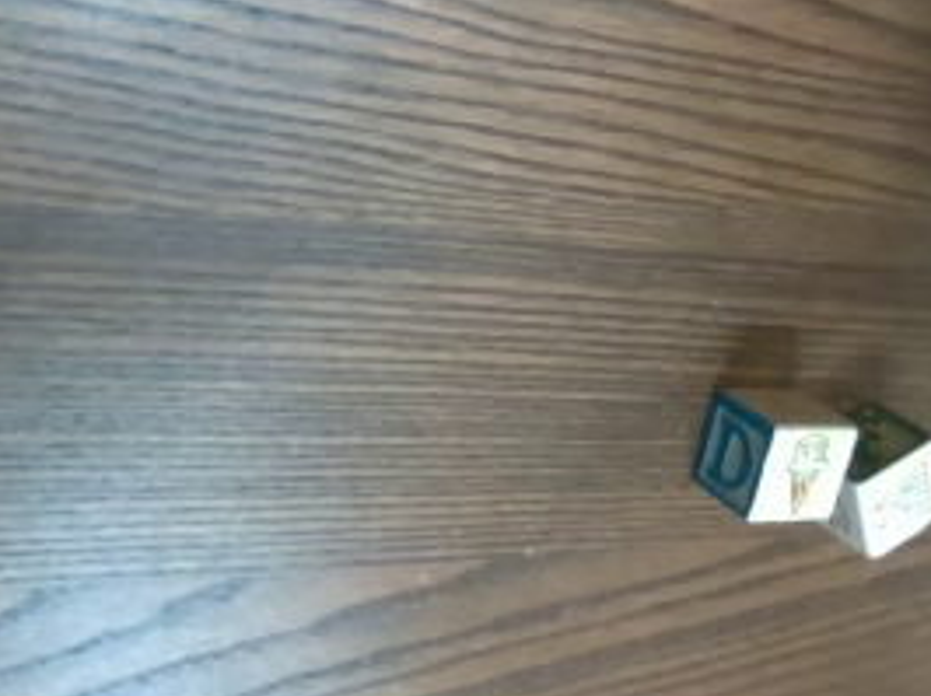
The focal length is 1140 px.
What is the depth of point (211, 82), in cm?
23.5
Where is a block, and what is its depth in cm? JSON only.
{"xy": [778, 445], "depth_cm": 30.6}
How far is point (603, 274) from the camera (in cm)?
29.6
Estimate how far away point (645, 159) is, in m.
0.286
